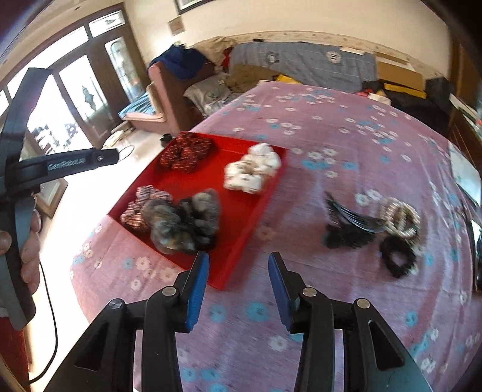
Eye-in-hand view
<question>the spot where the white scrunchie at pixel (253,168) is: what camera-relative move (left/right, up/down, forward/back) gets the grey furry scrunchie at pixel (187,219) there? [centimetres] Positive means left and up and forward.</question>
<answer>(-8.5, +7.5, +5.8)</answer>
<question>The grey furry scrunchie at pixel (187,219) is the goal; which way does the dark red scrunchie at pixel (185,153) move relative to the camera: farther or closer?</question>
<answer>closer</answer>
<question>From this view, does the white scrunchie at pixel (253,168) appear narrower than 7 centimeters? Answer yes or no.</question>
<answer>no</answer>
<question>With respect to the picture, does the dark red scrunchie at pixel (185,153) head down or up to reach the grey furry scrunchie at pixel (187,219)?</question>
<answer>down</answer>
